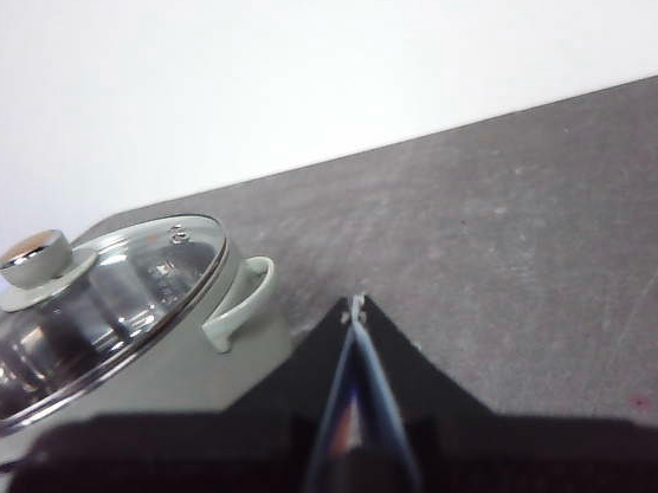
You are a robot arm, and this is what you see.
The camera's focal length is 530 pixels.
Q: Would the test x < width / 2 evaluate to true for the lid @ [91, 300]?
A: yes
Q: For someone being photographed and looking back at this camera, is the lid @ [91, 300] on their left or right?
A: right
